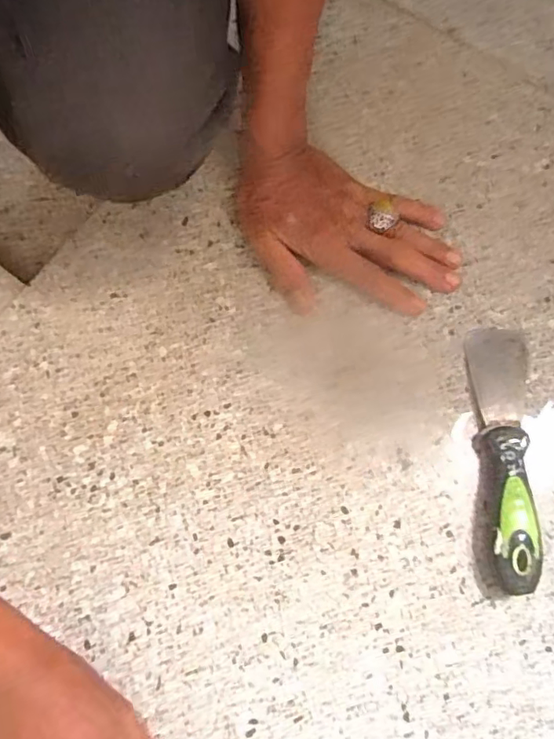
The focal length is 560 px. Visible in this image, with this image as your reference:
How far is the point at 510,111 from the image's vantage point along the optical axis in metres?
0.477

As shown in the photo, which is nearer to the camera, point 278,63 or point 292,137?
point 278,63

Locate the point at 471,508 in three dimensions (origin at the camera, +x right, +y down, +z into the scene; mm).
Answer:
(137, 98, 388)

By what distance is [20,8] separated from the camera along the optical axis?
29.7 cm

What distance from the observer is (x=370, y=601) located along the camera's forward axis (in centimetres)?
37.5

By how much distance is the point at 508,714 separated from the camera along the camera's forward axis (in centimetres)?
35.1

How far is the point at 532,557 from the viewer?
0.352 m

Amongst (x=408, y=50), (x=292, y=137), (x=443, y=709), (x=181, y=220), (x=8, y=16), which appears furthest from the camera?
(x=408, y=50)

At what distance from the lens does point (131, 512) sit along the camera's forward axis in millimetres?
401

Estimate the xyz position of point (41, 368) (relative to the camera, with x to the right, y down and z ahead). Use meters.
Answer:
(-0.177, 0.000, 0.434)

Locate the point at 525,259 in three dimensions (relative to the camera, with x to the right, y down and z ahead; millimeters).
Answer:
(198, -87, 438)

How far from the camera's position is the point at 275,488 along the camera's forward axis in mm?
399

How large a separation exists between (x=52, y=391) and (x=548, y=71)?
495 millimetres

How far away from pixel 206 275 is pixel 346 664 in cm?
29.7

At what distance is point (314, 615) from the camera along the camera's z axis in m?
0.374

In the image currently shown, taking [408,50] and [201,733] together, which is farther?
[408,50]

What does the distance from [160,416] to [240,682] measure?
0.187 meters

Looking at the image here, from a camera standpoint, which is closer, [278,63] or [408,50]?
[278,63]

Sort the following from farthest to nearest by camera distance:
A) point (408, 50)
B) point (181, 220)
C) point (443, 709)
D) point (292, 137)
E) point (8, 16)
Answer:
1. point (408, 50)
2. point (181, 220)
3. point (292, 137)
4. point (443, 709)
5. point (8, 16)

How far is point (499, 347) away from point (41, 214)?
0.401 meters

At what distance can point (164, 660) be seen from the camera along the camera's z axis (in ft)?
1.224

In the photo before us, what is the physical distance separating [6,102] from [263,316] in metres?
0.211

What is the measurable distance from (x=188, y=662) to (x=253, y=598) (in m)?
0.057
